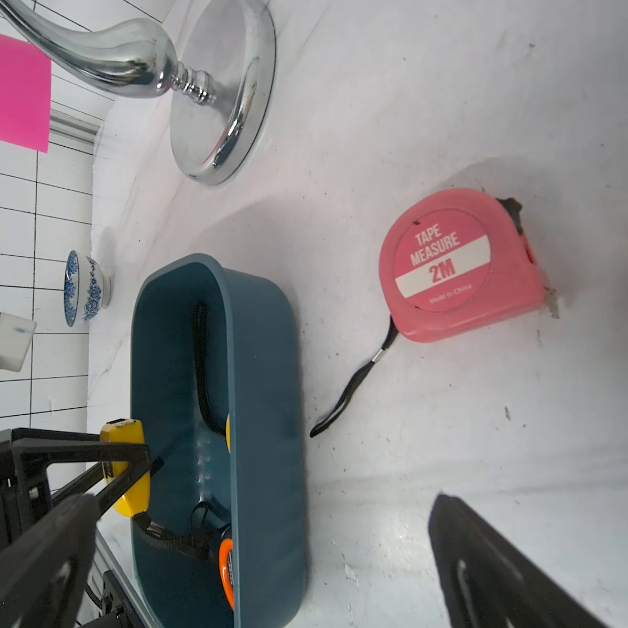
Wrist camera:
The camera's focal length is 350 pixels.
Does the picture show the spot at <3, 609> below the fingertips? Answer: Yes.
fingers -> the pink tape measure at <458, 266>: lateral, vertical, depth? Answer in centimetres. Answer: 8.0 centimetres right, 3.9 centimetres up, 7.8 centimetres forward.
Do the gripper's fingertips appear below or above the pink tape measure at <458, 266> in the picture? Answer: Below.
